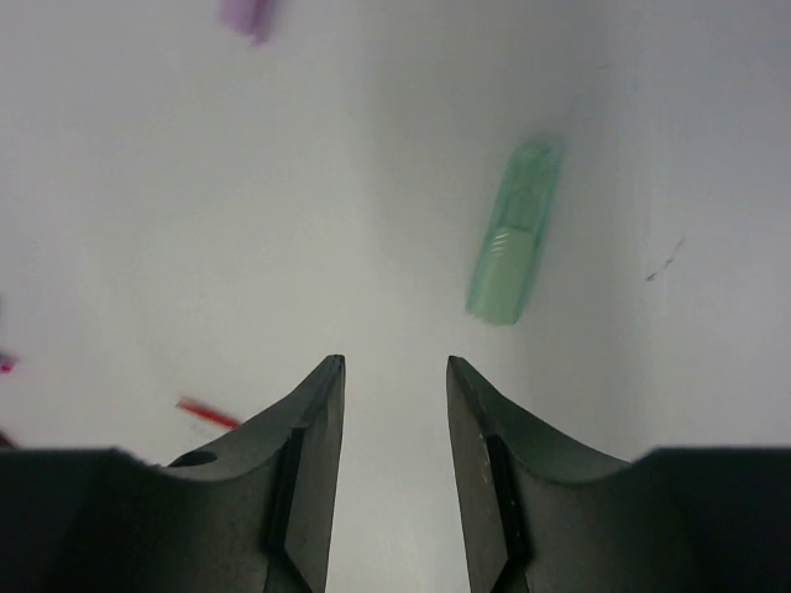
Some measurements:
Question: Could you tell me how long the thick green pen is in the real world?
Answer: 0.09 metres

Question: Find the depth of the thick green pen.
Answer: 0.25 metres

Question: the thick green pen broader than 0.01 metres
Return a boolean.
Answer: true

